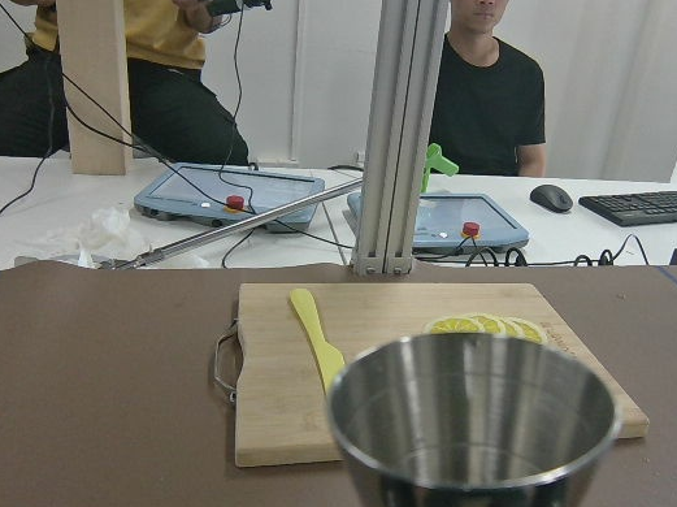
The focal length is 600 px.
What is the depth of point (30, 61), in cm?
140.9
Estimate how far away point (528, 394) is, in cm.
13.7
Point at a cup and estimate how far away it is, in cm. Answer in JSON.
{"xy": [472, 437], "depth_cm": 14.1}
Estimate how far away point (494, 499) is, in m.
0.09
